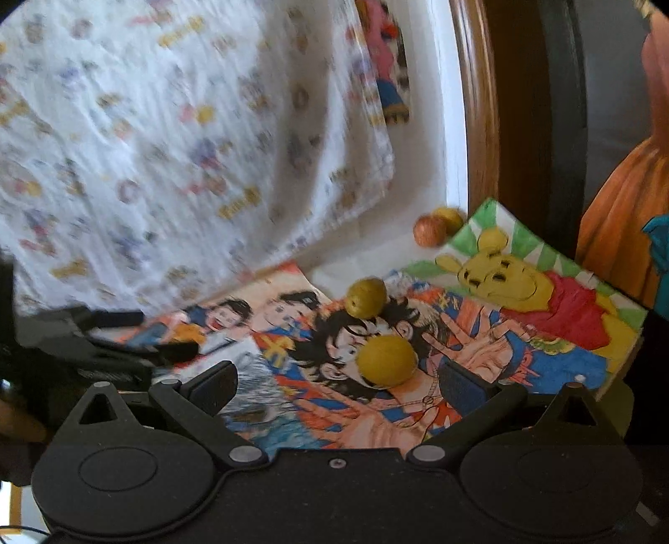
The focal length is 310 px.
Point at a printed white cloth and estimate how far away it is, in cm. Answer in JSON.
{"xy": [180, 144], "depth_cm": 36.2}
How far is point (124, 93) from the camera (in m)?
0.294
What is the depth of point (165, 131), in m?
0.345
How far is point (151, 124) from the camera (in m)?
0.332
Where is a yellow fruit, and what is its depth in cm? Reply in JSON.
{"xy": [386, 361], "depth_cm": 31.1}
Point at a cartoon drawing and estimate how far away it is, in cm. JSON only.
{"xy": [554, 303], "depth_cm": 38.9}
